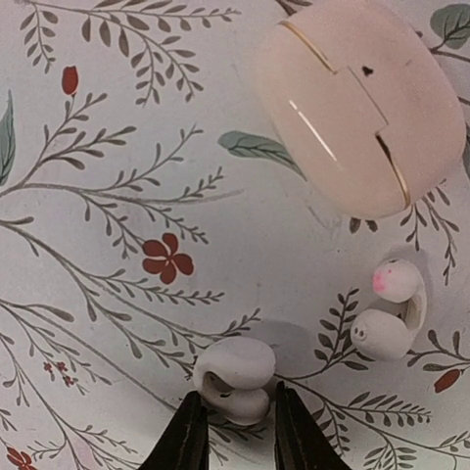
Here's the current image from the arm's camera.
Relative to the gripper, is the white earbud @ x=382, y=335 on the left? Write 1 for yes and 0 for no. 0
